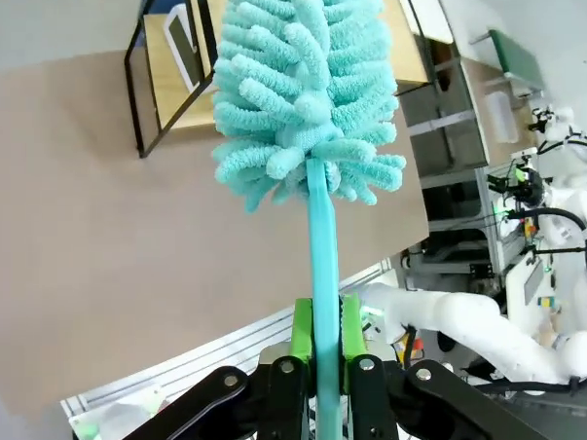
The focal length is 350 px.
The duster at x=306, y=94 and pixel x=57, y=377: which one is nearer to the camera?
the duster at x=306, y=94
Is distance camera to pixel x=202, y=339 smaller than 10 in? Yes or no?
no
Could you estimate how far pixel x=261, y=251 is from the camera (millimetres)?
728 mm
